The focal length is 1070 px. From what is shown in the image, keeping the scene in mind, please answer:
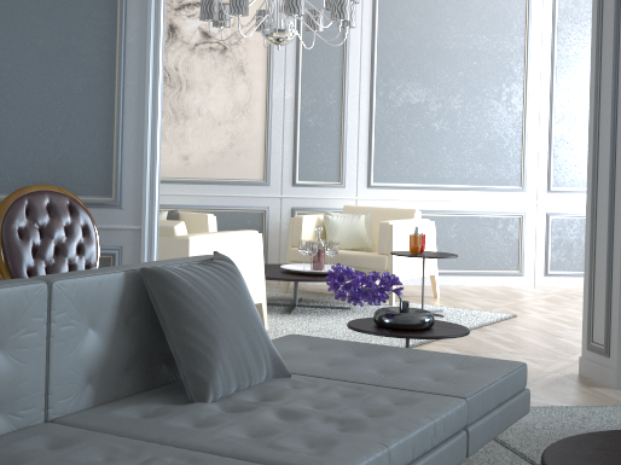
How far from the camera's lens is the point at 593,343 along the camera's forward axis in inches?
196

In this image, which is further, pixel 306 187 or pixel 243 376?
pixel 306 187

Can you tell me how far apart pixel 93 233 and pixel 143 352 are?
1.47 m

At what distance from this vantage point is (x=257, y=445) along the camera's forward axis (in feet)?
7.29

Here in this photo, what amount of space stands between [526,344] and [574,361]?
0.46 m

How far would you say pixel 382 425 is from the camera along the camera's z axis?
7.98ft

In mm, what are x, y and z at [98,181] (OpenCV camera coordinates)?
(-836, -199, 4174)

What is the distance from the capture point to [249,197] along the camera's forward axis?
8038 millimetres

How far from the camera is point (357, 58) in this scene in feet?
26.8

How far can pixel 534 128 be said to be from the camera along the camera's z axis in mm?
8557

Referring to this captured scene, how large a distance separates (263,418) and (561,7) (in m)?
6.81

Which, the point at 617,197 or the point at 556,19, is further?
the point at 556,19

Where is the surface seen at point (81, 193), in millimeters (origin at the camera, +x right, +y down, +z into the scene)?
(-901, -151, 4163)

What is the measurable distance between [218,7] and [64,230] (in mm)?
2922

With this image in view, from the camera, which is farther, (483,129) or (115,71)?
(483,129)

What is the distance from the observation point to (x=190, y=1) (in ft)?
25.6

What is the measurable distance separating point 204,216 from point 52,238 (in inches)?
136

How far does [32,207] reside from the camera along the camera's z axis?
12.6ft

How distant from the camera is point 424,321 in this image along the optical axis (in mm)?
3645

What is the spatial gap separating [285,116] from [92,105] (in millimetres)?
3986

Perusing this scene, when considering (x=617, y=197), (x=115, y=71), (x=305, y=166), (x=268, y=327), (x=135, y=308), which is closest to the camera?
(x=135, y=308)

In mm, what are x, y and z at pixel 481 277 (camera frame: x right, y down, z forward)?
(1325, 342, 8539)

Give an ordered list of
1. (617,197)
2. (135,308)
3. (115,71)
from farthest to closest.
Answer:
(617,197) → (115,71) → (135,308)
